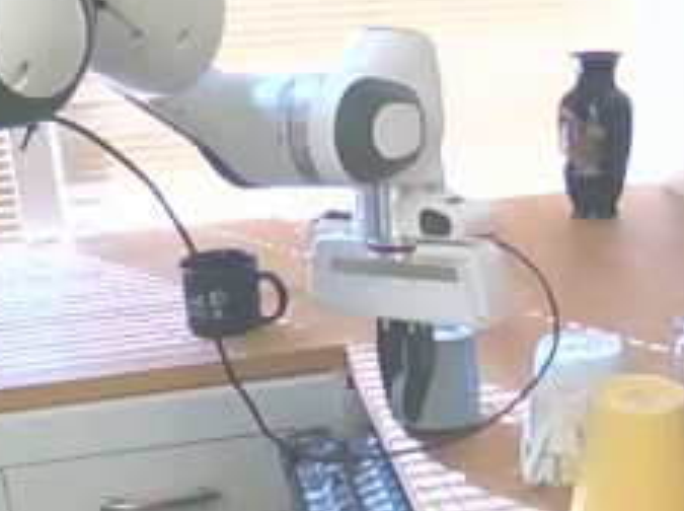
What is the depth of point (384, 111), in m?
0.942
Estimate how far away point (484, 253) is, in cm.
102.3
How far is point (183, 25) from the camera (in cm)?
74.8
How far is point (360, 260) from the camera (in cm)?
109.2
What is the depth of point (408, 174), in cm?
102.1
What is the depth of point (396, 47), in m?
0.988
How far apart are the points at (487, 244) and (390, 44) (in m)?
0.188
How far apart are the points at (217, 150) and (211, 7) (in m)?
0.227
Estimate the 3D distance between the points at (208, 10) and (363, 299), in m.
0.384
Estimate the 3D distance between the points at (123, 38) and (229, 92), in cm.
25.2
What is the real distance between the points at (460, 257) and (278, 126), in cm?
18.9
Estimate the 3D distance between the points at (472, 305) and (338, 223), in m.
0.170
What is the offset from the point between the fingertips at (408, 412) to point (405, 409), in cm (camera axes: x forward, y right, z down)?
-1.3, -0.3, -0.3
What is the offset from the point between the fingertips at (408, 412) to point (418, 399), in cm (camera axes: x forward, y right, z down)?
-1.0, 0.8, -1.2
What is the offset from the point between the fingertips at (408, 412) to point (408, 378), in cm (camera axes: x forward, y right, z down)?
-2.4, 0.0, -3.1
